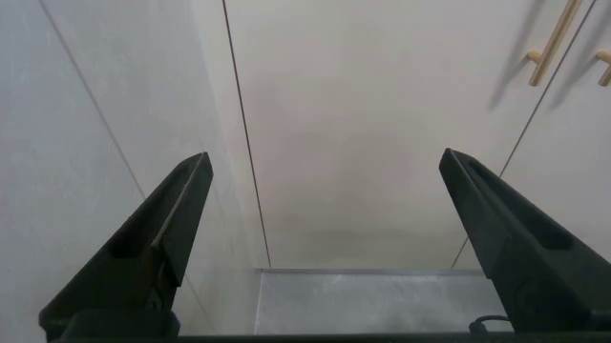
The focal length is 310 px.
Q1. What's the depth to the surface at 440,304?
A1. 74.9 centimeters.

Q2. How far away from the viewer does the surface at 537,30 sit?
A2. 42.0 centimeters.

Q3. Determine whether the surface at 284,232 is located at a distance greater than 30 centimeters from the camera.
A3. Yes.

Q4. How far back from the lens is the surface at 417,32?
A4. 42.4 centimeters.

